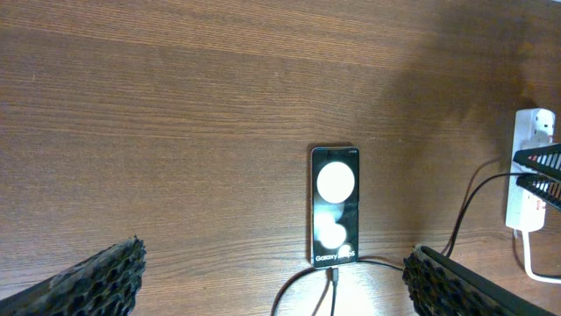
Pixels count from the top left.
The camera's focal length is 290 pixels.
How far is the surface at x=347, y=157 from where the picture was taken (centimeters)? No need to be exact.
39
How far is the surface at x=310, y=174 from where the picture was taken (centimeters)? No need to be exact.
38
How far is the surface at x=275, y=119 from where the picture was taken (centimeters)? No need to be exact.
36
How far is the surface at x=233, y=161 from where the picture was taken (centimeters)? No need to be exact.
35
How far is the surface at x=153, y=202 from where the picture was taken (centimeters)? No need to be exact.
33
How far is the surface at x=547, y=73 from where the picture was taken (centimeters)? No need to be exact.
50
